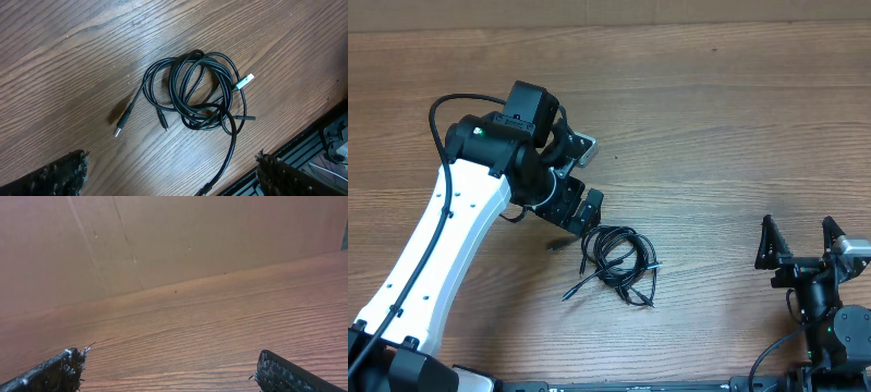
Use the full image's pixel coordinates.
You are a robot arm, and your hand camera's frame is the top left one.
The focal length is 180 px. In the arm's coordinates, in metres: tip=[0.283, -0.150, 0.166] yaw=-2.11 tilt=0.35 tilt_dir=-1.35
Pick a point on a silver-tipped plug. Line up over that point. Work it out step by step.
Silver-tipped plug: at (245, 82)
Spot straight below the gripper: (143, 95)
Offset right in the image: about 0.141 m
Offset up in the image: about 0.023 m
Image right, in the arm's axes = (cos(yaw), sin(yaw)) = (cos(-2.11), sin(-2.11)) = (-0.513, -0.858)
Image up, in the arm's axes = (-sin(yaw), cos(yaw)) = (0.858, -0.513)
Move = offset right * image right + offset up * image up = 0.141 * (-0.513, -0.858) + 0.023 * (0.858, -0.513) = (-0.053, -0.133) m
Goal = tip + move = (0.283, -0.150) + (-0.053, -0.133) = (0.230, -0.283) m
Length of the move = sqrt((-0.053)^2 + (-0.133)^2) = 0.143 m
Lined up before the move (within 0.02 m)? 0.143 >= 0.02, so no
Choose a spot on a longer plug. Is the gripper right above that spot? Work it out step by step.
Longer plug: at (120, 124)
Spot straight below the gripper: (143, 95)
Offset right in the image: about -0.034 m
Offset up in the image: about -0.034 m
Image right, in the arm's axes = (cos(yaw), sin(yaw)) = (cos(-2.11), sin(-2.11)) = (-0.513, -0.858)
Image up, in the arm's axes = (-sin(yaw), cos(yaw)) = (0.858, -0.513)
Move = offset right * image right + offset up * image up = -0.034 * (-0.513, -0.858) + (-0.034) * (0.858, -0.513) = (-0.012, 0.047) m
Goal = tip + move = (0.283, -0.150) + (-0.012, 0.047) = (0.271, -0.103) m
Length of the move = sqrt((-0.012)^2 + 0.047^2) = 0.049 m
Lined up (within 0.02 m)? 0.049 >= 0.02, so no
